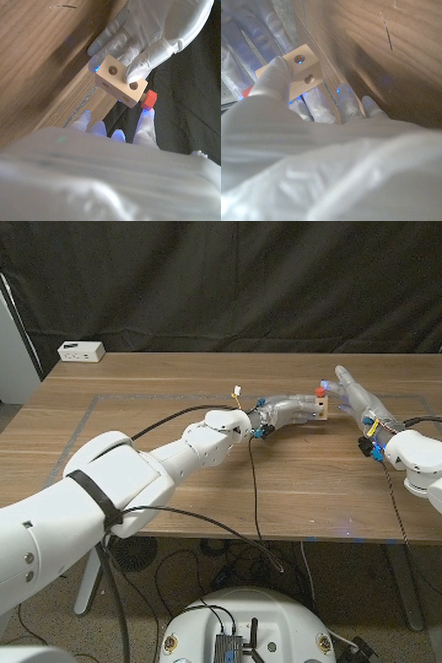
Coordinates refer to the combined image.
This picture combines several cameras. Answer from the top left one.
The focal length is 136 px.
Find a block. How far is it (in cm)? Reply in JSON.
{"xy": [121, 80], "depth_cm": 16.9}
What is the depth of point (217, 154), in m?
0.592
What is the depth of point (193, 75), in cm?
66.0
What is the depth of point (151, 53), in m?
0.164
